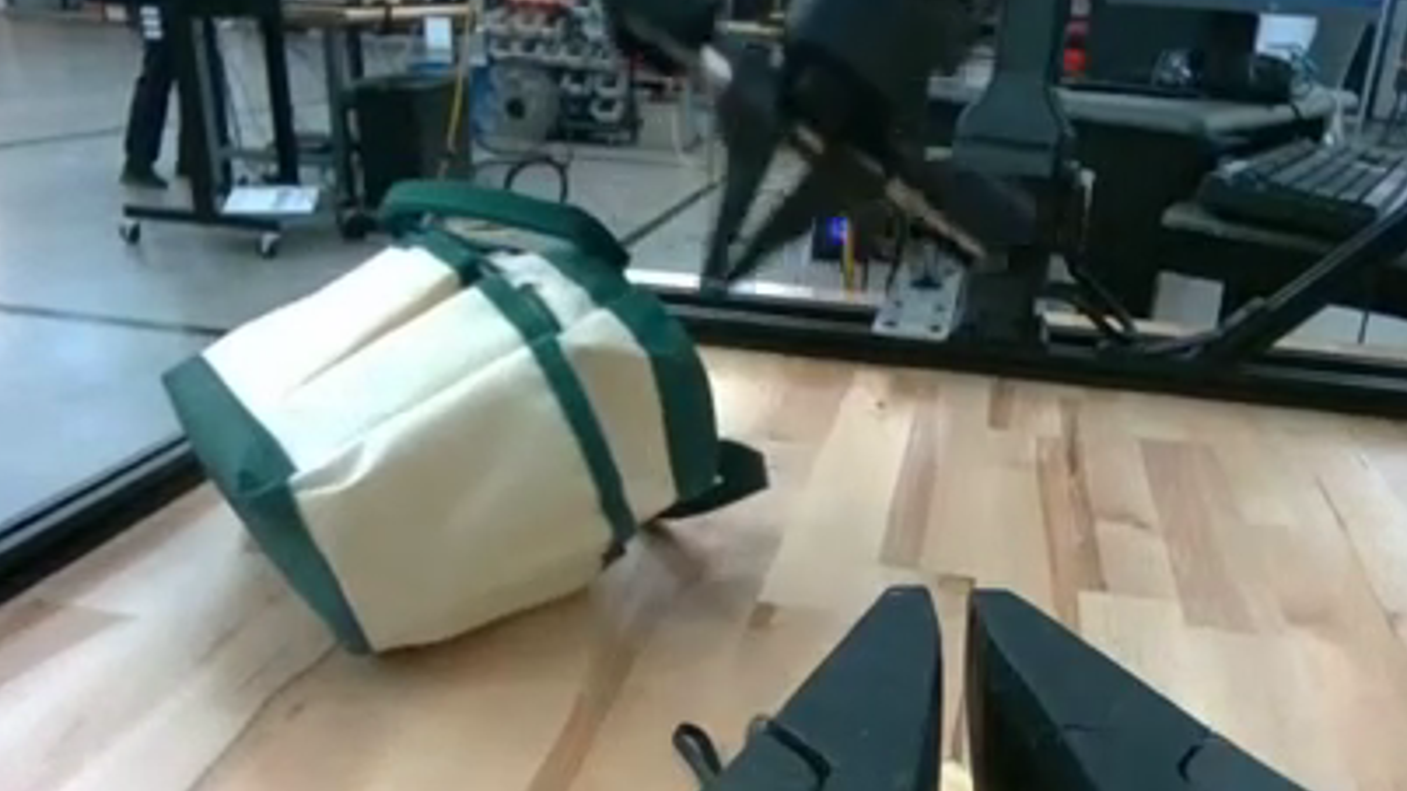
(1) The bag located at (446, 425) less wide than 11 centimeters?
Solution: No
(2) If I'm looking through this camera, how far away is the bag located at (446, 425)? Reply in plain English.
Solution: The bag located at (446, 425) sits 37.5 centimeters from the camera.
